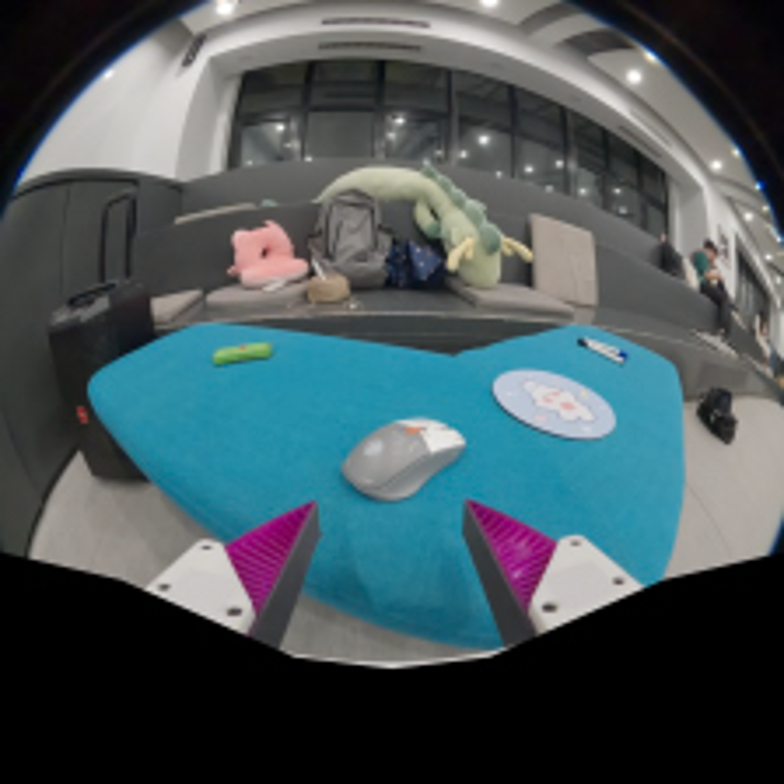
how wide the grey computer mouse is, in millimetres? 63
Is it the pink plush toy at (264, 257) or the grey computer mouse that's closer to the camera? grey computer mouse
Tell me how far into the scene the large green plush toy at (474, 246) sits, measured from the camera. Measure in millimetres. 1055
